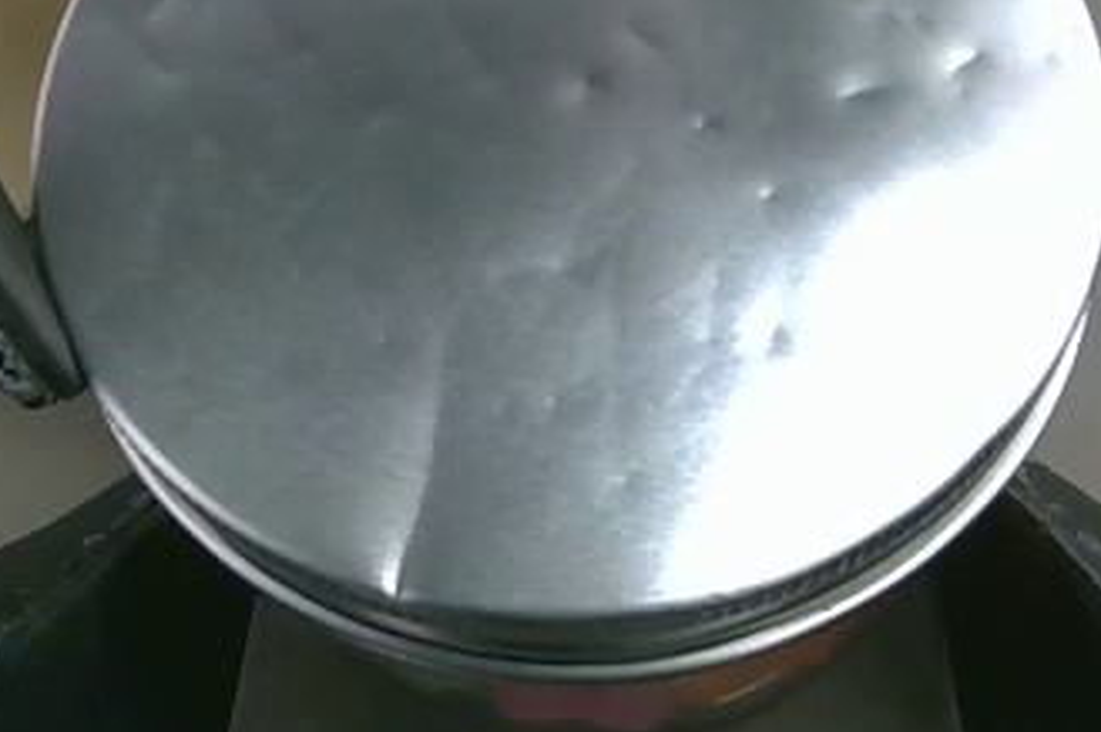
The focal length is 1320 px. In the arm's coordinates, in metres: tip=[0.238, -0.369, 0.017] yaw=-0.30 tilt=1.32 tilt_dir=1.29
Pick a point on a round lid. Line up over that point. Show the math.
Round lid: pixel (579, 119)
Where the gripper would land: (592, 459)
Error right in the picture ≈ 0.005 m
Error up in the picture ≈ 0.005 m
Picture right, in the arm's axes = (cos(yaw), sin(yaw)) = (cos(-0.30), sin(-0.30)) = (0.955, -0.296)
Picture up, in the arm's axes = (-sin(yaw), cos(yaw)) = (0.296, 0.955)
Move = error right × picture right + error up × picture up = 0.005 × (0.955, -0.296) + 0.005 × (0.296, 0.955) = (0.006, 0.003) m
Target = tip + move = (0.238, -0.369) + (0.006, 0.003) = (0.244, -0.366) m
Distance to move = √(0.006² + 0.003²) = 0.007 m
Lined up already (within 0.02 m)? 0.007 < 0.02, so yes
